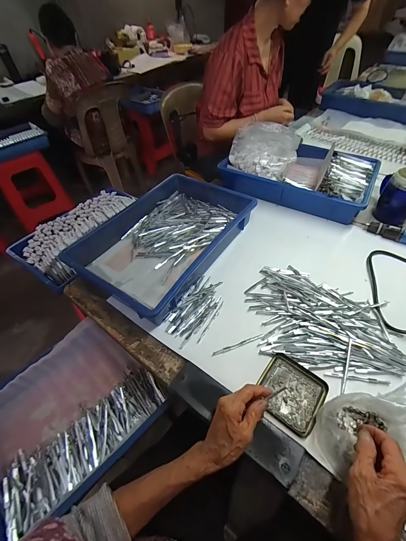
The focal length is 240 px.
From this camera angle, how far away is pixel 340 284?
1.812 feet

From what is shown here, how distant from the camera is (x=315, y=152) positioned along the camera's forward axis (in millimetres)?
895

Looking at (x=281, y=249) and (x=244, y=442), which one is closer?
(x=244, y=442)

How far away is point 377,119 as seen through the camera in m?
1.220

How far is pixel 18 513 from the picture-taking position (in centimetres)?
44.1

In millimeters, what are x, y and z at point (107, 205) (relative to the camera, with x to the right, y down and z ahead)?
(-339, -229, 866)

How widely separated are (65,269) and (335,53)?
1965mm

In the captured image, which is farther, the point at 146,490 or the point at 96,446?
the point at 96,446

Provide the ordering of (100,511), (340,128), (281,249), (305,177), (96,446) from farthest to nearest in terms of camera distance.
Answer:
(340,128)
(305,177)
(281,249)
(96,446)
(100,511)

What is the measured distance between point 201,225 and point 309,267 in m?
0.300

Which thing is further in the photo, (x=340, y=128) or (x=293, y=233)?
(x=340, y=128)

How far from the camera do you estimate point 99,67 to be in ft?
4.994

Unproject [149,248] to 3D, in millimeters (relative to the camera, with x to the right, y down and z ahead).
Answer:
(-139, -56, 639)

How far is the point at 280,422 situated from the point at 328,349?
157mm

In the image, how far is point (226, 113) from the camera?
3.273ft

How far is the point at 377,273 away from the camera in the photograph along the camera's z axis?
56.8 cm

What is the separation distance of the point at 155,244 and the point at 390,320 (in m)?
0.549

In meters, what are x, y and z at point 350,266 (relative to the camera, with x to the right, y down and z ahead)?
(0.354, -0.009, 0.587)

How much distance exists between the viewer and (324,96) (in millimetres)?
1350

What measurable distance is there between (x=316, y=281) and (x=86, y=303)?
52.1cm

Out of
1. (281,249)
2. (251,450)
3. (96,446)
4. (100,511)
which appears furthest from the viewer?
(281,249)

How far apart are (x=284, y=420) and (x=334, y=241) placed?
46.6 centimetres

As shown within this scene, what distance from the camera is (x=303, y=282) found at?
54.9 cm
